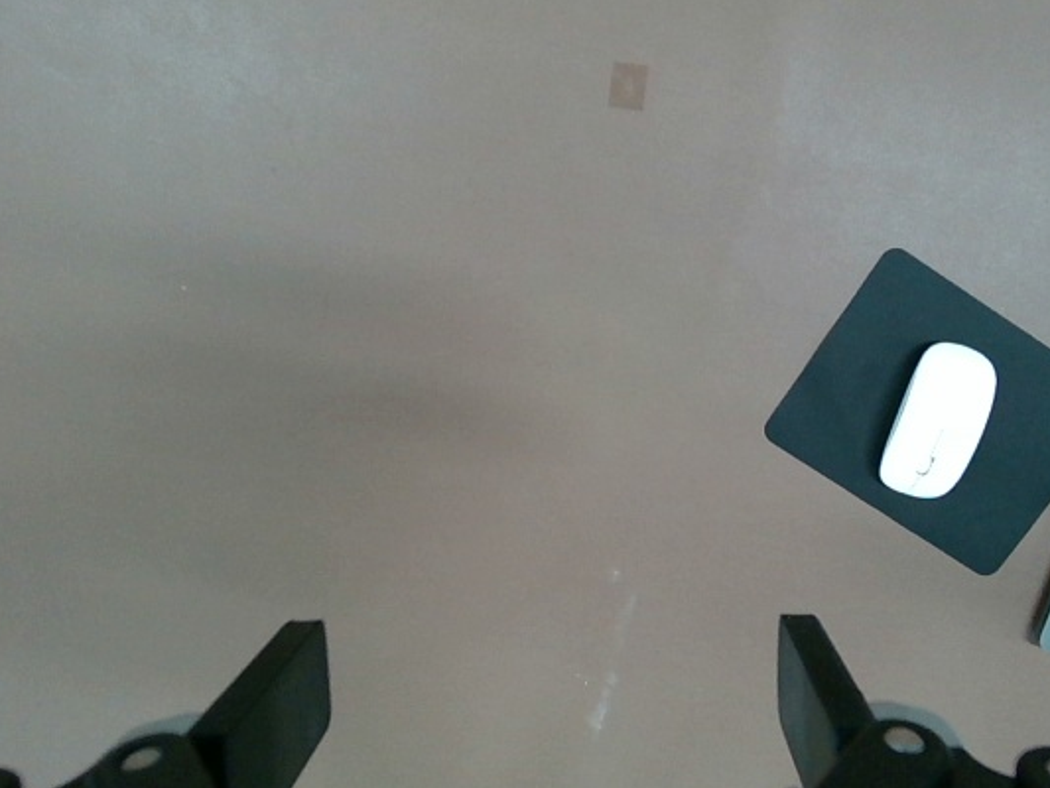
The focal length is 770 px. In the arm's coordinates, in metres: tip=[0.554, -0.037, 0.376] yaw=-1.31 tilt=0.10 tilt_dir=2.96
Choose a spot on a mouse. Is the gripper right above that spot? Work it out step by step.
Mouse: pixel (946, 404)
Where the gripper would land: (612, 336)
Error right in the image: about 0.229 m
Error up in the image: about -0.047 m
Image right, in the arm's axes = (cos(yaw), sin(yaw)) = (cos(-1.31), sin(-1.31)) = (0.258, -0.966)
Image up, in the arm's axes = (-sin(yaw), cos(yaw)) = (0.966, 0.258)
Move = error right * image right + error up * image up = 0.229 * (0.258, -0.966) + (-0.047) * (0.966, 0.258) = (0.014, -0.233) m
New position = tip + move = (0.554, -0.037) + (0.014, -0.233) = (0.568, -0.270) m
Distance to move = sqrt(0.014^2 + (-0.233)^2) = 0.233 m
Lined up (within 0.02 m)? 0.233 >= 0.02, so no
